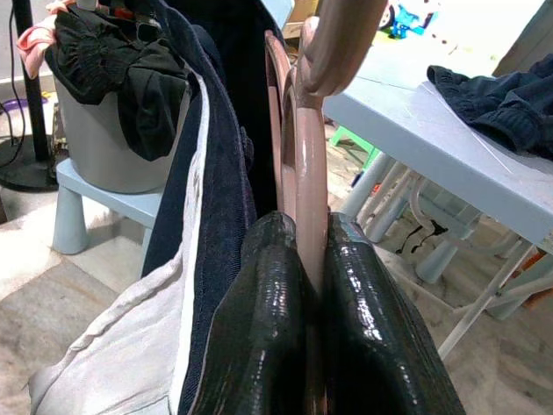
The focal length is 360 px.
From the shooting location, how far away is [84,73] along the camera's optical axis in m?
0.600

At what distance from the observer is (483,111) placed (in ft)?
1.787

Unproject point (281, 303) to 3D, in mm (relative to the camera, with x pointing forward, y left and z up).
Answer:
(60, -1, -16)

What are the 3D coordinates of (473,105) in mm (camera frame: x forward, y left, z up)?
(552, -307, 159)

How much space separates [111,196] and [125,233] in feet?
0.961

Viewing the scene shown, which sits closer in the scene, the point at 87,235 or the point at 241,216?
the point at 241,216

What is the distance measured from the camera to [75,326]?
86.8cm

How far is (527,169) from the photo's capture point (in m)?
0.470

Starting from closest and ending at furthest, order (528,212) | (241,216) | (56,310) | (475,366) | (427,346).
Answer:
(427,346) → (241,216) → (528,212) → (56,310) → (475,366)

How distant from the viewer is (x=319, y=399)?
0.069 meters

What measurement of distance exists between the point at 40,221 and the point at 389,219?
1161mm

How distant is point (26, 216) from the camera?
1038 millimetres

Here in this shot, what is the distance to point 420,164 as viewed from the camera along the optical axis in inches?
16.89

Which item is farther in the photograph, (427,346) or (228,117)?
(228,117)

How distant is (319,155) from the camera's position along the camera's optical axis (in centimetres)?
8.2

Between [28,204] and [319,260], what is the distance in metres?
1.244

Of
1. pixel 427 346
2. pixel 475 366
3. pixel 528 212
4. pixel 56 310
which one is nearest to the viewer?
pixel 427 346

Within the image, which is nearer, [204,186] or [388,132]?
[204,186]

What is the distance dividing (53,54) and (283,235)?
2.379 ft

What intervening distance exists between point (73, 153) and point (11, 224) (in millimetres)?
391

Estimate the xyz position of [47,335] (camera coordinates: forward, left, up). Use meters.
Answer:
(0.837, 0.536, -0.300)

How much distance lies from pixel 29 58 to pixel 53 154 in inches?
20.66

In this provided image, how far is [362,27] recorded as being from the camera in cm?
6.2
